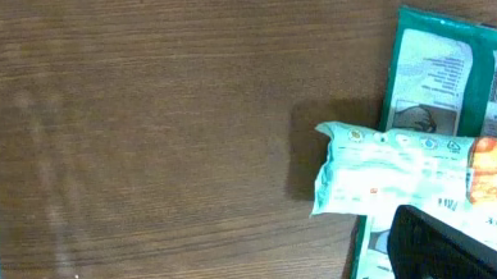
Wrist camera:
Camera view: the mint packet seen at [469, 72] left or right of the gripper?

Relative to the gripper, the mint packet seen at [469, 72] is on the right.

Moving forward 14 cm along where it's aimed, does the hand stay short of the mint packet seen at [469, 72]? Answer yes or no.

yes

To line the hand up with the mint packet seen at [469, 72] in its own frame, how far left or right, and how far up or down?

The alignment correction needed for the mint packet seen at [469, 72] in the end effector's frame is 24.3 cm right and 7.4 cm down.

